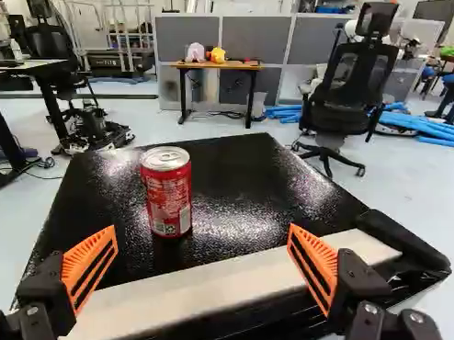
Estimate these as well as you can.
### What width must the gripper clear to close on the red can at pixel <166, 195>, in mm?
Around 51 millimeters across.

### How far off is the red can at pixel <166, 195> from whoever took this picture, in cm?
Roughly 24.9 centimeters.

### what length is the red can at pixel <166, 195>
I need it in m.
Around 0.115 meters long.

